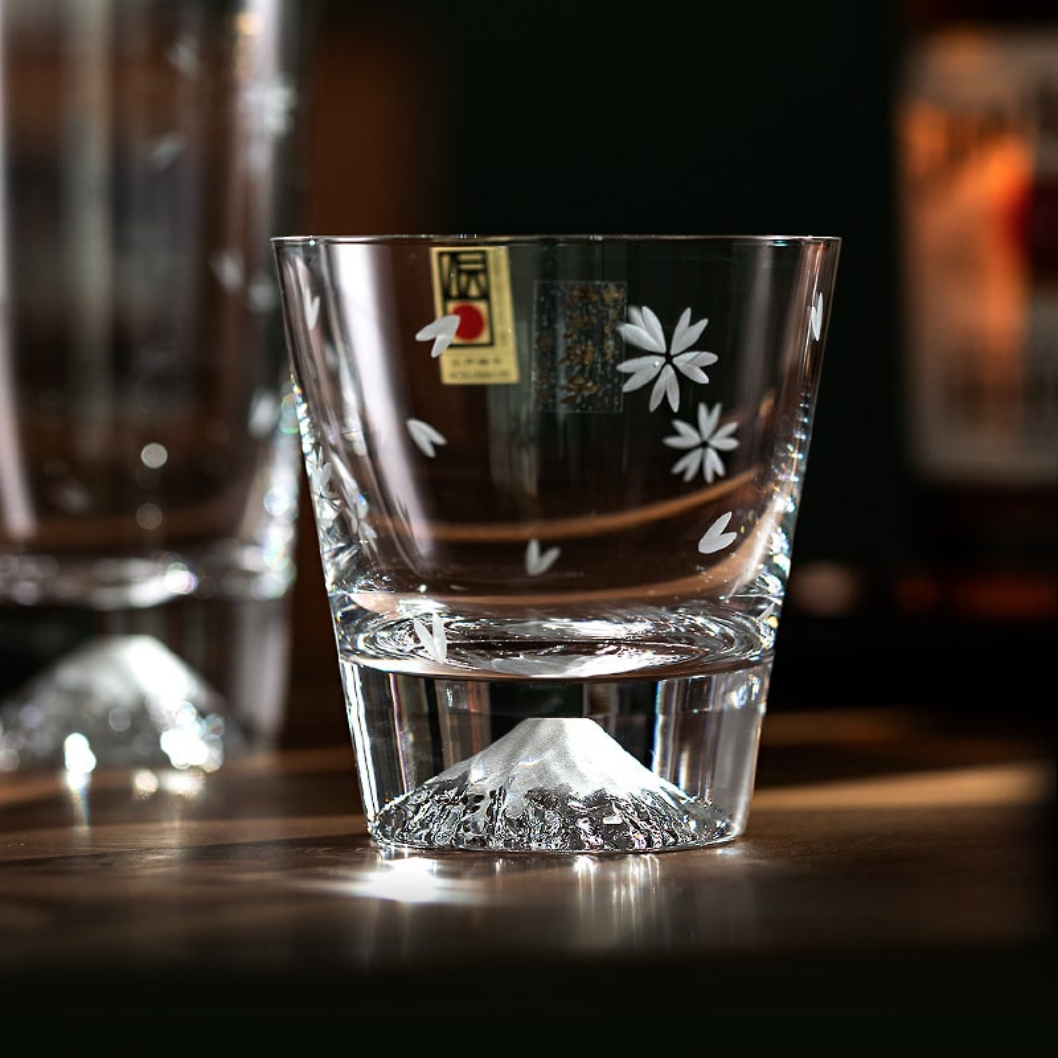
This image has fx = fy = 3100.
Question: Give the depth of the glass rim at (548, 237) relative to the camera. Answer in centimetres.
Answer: 46.1

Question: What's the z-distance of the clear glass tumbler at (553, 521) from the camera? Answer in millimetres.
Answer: 463

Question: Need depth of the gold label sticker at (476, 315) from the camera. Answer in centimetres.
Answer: 46.2

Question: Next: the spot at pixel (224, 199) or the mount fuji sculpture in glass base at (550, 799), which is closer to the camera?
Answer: mount fuji sculpture in glass base at (550, 799)

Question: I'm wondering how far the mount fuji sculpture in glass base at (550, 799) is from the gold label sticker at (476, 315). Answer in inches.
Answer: 2.9

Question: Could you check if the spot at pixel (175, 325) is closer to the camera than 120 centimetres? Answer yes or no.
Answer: yes

